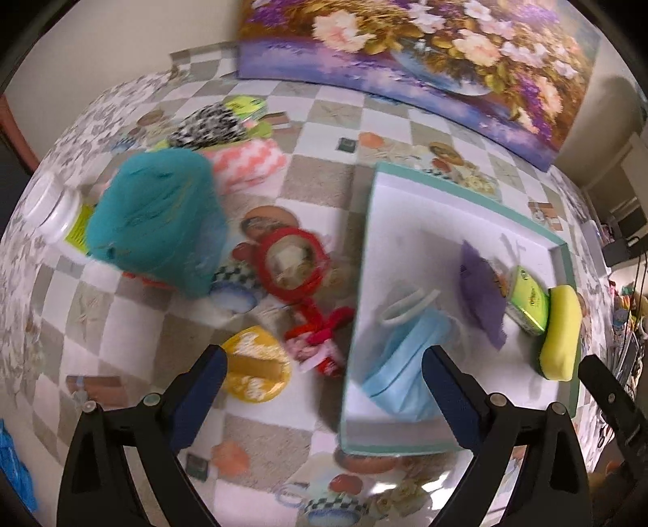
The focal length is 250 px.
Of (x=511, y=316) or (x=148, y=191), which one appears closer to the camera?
(x=148, y=191)

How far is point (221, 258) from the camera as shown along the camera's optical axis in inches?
7.57

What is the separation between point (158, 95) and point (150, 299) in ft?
1.262

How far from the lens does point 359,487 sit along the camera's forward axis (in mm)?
141

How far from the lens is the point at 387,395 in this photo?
14.7 cm

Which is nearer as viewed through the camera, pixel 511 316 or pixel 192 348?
pixel 192 348

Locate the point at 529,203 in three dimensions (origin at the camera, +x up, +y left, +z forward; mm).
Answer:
(110, -306, 260)

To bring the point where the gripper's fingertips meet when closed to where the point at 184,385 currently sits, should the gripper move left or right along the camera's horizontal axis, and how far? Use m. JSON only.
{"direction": "left", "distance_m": 0.050}

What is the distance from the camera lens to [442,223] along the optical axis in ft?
0.726

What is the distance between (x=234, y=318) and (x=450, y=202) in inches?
9.14

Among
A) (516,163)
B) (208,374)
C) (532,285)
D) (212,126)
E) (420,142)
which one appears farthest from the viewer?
(516,163)

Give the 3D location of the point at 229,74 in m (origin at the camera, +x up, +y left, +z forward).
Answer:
(0.353, 0.163, 0.300)

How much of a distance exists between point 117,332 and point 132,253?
0.118 meters

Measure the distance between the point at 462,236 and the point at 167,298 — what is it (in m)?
0.280

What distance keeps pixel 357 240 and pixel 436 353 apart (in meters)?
0.130

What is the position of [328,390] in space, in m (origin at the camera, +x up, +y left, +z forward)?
(-0.081, -0.004, 0.167)

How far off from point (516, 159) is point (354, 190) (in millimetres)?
337

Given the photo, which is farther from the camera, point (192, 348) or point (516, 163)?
point (516, 163)

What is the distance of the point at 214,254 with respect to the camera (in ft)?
0.561

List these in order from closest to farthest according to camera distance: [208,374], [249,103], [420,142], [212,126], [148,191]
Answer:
[208,374], [148,191], [212,126], [249,103], [420,142]

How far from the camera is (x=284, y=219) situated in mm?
209

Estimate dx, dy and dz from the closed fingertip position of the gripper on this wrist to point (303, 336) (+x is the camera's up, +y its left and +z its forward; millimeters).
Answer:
(-4, 12, 31)

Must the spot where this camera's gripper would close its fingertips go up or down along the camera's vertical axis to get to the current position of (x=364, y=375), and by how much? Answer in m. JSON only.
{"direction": "down", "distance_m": 0.036}

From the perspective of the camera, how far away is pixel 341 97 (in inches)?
11.19

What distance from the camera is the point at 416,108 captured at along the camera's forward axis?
299 millimetres

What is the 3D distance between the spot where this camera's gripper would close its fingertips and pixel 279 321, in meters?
0.060

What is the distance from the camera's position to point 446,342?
0.161 m
